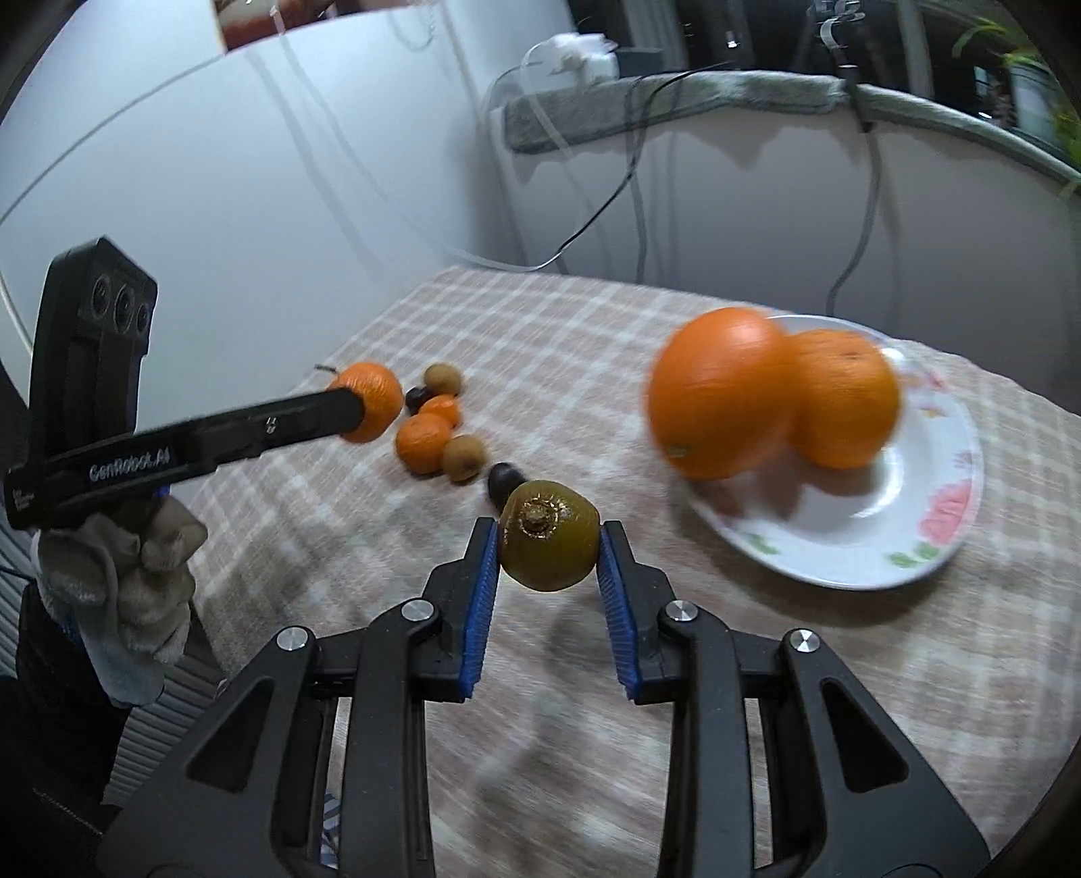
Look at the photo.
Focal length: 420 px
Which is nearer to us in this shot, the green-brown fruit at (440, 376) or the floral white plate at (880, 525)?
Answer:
The green-brown fruit at (440, 376) and the floral white plate at (880, 525) differ in depth, and the closer of them is the floral white plate.
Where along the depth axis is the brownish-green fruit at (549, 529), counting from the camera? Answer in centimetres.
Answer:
Along the camera's viewing axis, the brownish-green fruit at (549, 529) is 10.5 cm out.
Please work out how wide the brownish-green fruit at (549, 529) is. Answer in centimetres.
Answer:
Measured across, the brownish-green fruit at (549, 529) comes to 2.7 cm.
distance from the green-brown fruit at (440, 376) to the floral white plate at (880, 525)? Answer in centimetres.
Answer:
The actual distance between the green-brown fruit at (440, 376) and the floral white plate at (880, 525) is close to 29.0 cm.
